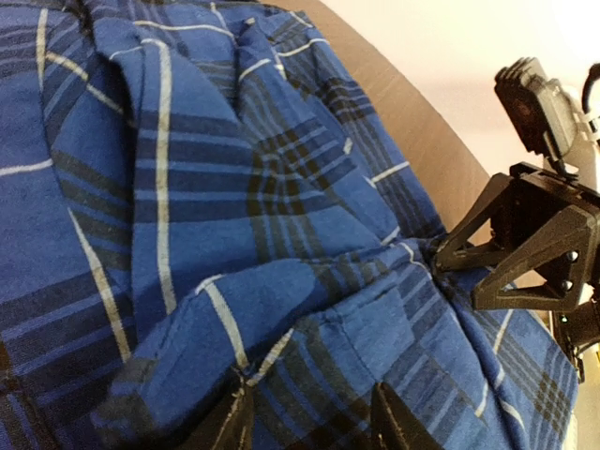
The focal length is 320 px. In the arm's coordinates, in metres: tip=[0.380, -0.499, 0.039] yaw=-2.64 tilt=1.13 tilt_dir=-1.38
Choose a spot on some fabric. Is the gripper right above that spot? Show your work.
Fabric: at (216, 210)
Where the gripper would land: (311, 397)
Error right in the image ≈ -0.042 m
Error up in the image ≈ 0.059 m
Image right, in the arm's axes = (cos(yaw), sin(yaw)) = (cos(-2.64), sin(-2.64)) = (-0.877, -0.481)
Image up, in the arm's axes = (-sin(yaw), cos(yaw)) = (0.481, -0.877)
Move = error right · image right + error up · image up = -0.042 · (-0.877, -0.481) + 0.059 · (0.481, -0.877) = (0.065, -0.032) m
Goal = tip + move = (0.380, -0.499) + (0.065, -0.032) = (0.445, -0.531) m
Length of the move = √(0.065² + (-0.032)²) = 0.072 m
Lined up (within 0.02 m)? 0.072 ≥ 0.02, so no
